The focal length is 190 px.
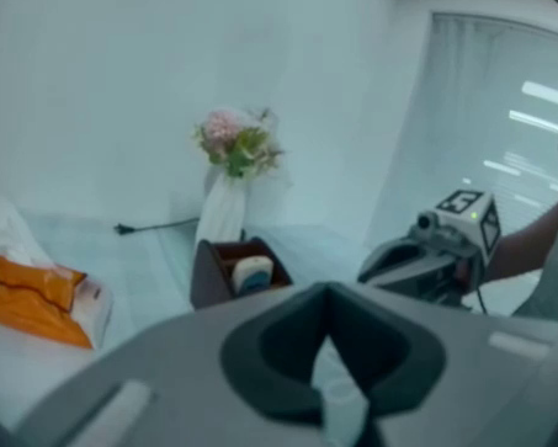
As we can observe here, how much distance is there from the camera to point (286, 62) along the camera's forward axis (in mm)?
491

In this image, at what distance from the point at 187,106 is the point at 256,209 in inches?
16.37

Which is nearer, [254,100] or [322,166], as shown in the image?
[254,100]

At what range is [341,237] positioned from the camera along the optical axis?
3.092ft

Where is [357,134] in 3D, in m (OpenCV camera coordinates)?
(0.426, -0.492, 0.886)

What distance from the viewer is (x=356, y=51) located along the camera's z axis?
61.9cm

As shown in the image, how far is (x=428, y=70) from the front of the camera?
0.58 meters

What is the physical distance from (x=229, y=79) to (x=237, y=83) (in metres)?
0.03

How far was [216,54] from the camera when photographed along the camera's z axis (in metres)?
0.38

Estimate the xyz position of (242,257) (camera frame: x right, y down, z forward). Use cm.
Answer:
(-6.1, 5.7, 31.6)

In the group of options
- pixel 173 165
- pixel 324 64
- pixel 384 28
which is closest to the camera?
pixel 173 165

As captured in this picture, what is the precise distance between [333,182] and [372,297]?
3.041 ft

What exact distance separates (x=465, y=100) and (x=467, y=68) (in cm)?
22.0

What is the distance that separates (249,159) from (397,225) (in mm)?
819

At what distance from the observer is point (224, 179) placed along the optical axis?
29.2 cm

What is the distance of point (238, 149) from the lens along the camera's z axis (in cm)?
24.1

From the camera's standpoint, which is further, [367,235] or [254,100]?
[367,235]

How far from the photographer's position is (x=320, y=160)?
2.669ft

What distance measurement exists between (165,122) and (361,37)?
98.3 cm

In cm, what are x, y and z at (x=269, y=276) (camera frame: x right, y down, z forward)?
(-1.5, 7.5, 26.9)

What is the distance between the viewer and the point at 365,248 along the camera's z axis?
0.86 metres

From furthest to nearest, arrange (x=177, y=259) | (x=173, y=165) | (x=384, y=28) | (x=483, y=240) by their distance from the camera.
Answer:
(x=384, y=28) → (x=173, y=165) → (x=177, y=259) → (x=483, y=240)

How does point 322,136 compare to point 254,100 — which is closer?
point 254,100
